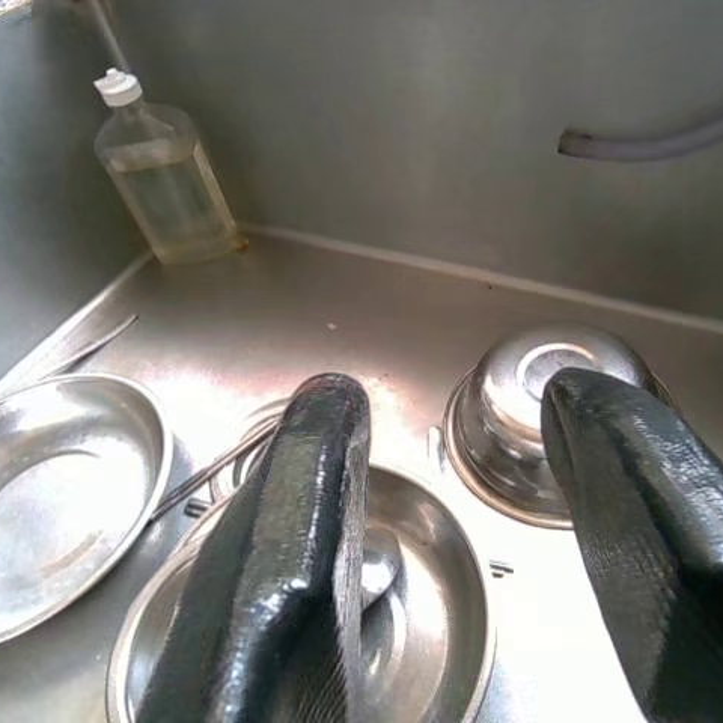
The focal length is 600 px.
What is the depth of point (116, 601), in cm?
35.0
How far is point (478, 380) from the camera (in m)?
0.381
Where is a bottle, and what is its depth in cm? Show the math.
Pixel: (164, 175)
Edges: (110, 69), (205, 259)
Apparent size = sqrt((205 - 110)^2 + (259 - 69)^2) = 212 px
Actual size: about 17.1 cm
Depth = focal length * actual size / apparent size = 600 * 17.1 / 212 = 48.4 cm
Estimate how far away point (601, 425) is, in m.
0.076
